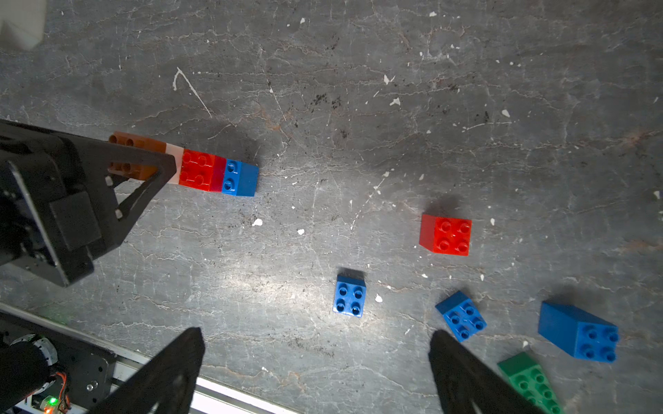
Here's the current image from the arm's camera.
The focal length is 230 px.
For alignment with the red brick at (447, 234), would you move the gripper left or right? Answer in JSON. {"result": "right"}
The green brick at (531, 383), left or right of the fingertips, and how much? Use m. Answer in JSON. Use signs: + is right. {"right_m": 0.210}
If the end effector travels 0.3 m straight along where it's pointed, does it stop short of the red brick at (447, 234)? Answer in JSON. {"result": false}
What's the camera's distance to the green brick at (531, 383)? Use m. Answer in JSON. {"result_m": 0.231}
